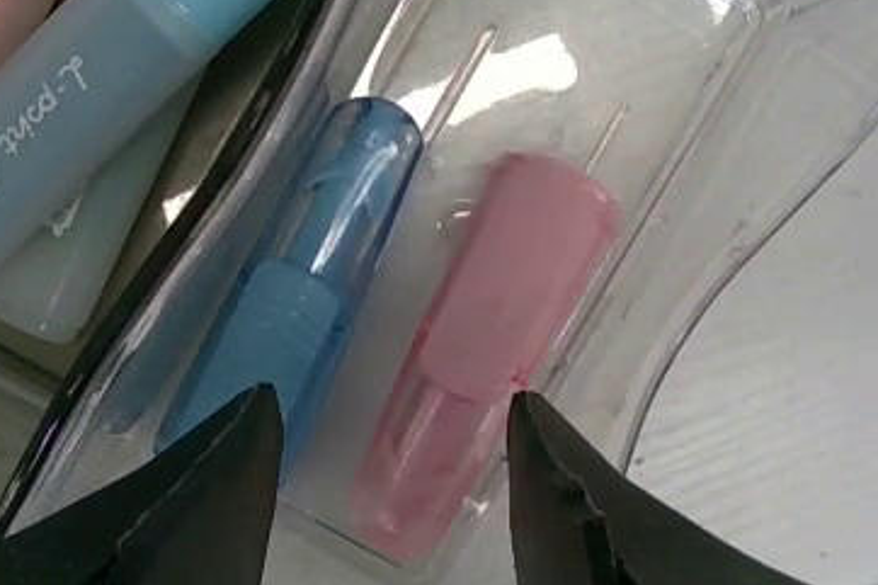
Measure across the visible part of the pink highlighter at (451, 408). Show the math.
Real size ~ 8.8 cm
Endpoints: (381, 549), (572, 166)
Size in the image = sqrt((572 - 381)**2 + (549 - 166)**2) = 428 px
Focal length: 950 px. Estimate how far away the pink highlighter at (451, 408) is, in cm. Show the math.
Distance = focal length * real size / size in the image = 950 * 8.8 / 428 = 19.5 cm
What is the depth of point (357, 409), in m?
0.203
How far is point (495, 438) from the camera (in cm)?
19.4
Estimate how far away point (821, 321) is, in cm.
20.7
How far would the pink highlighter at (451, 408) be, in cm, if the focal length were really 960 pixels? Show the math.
Distance = focal length * real size / size in the image = 960 * 8.8 / 428 = 19.7 cm
